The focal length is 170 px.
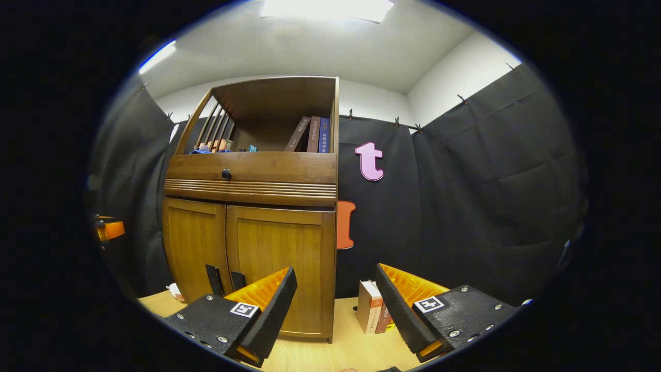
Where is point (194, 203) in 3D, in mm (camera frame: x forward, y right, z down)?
(361, -403, 46)

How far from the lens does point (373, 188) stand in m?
1.056

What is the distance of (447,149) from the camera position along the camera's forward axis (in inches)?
36.11

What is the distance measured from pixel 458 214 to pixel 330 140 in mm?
874

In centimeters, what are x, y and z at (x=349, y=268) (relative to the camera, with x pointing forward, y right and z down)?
(92.5, 10.9, 56.0)

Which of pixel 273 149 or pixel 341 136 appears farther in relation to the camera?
pixel 341 136

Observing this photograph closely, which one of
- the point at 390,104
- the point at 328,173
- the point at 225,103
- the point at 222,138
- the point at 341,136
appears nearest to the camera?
the point at 328,173

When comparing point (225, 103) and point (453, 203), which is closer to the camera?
point (225, 103)

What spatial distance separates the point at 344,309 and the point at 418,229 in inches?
30.64

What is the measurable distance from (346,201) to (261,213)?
2.168 ft

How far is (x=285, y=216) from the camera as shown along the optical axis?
39.0 centimetres

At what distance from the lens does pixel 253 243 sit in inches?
14.84

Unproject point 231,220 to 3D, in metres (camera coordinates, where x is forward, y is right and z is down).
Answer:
(0.377, -0.267, 0.092)

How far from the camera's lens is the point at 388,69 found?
1806 millimetres

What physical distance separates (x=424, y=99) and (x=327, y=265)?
257.3 centimetres

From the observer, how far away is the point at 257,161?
408mm

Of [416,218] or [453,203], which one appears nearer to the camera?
[453,203]

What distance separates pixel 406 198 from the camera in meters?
1.073

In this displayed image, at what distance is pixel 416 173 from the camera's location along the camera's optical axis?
1136 mm

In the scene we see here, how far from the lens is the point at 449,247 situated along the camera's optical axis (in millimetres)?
780

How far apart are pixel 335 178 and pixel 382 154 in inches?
33.08

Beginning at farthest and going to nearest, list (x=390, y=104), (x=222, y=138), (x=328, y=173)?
(x=390, y=104) > (x=222, y=138) > (x=328, y=173)

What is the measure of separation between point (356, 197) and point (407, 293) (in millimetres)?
939
